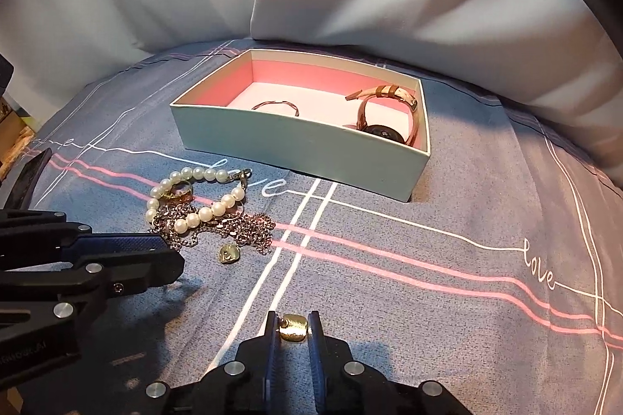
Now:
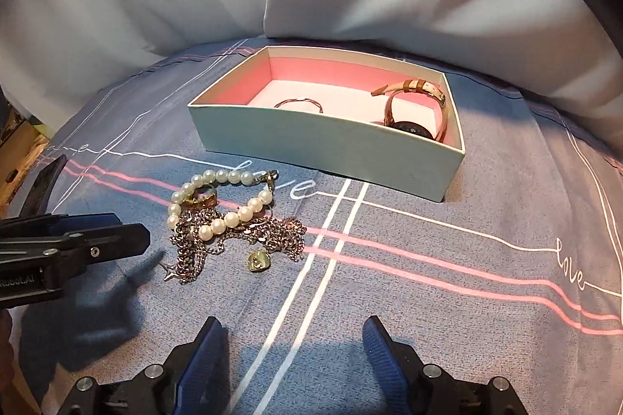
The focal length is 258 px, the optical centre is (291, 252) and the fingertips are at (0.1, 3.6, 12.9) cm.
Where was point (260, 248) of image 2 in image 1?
[231, 242]
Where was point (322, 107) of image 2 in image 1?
[298, 109]
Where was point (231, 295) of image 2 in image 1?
[203, 284]
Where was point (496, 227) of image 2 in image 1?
[461, 227]
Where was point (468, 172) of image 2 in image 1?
[437, 175]
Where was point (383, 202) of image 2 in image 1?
[350, 201]
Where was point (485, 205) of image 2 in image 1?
[452, 206]
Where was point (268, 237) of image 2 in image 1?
[238, 232]
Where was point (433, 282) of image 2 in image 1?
[395, 276]
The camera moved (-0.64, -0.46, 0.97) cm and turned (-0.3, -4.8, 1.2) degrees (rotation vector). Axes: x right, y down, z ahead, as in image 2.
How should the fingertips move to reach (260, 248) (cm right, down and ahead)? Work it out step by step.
Match in image 1: (231, 242)
Lens distortion: small
Without the rotation = (231, 242) rotated by (0.3, 4.8, -1.2) degrees = (253, 242)
Shift in x = 253 − 260 = -7 px, too small to triangulate
Depth by eye ≈ 15.7 cm
Right of the camera = (x − centre x) × depth / focal length = (260 − 291) × 15.7 / 258 = -1.9 cm
Down from the camera = (y − centre y) × depth / focal length = (248 − 252) × 15.7 / 258 = -0.2 cm
Offset = (right, down, depth) − fingertips = (-1.9, -0.2, 15.7) − (0.1, 3.6, 12.9) = (-2.0, -3.8, 2.8) cm
Between the fingers? no
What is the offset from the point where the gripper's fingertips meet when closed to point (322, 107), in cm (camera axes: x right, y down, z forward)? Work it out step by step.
Match in image 1: (298, 109)
Lens distortion: too large to triangulate
Depth by eye ≈ 22.8 cm
Right of the camera ≈ 3.1 cm
Down from the camera ≈ -14.6 cm
Offset = (right, down, depth) − fingertips = (3.1, -14.6, 22.8) − (0.1, 3.6, 12.9) = (3.0, -18.2, 9.9) cm
Between the fingers? no
